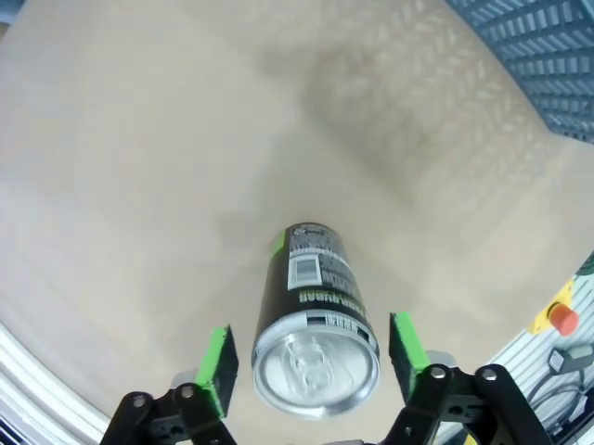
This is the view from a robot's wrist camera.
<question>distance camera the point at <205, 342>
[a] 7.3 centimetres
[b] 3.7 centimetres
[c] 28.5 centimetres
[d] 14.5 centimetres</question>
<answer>c</answer>
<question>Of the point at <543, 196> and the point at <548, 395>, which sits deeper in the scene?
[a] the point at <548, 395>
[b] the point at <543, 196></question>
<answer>a</answer>
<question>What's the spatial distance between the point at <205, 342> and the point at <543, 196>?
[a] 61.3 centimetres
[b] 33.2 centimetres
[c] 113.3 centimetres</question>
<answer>b</answer>
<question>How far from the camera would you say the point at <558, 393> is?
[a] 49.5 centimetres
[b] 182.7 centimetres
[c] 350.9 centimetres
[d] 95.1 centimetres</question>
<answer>a</answer>
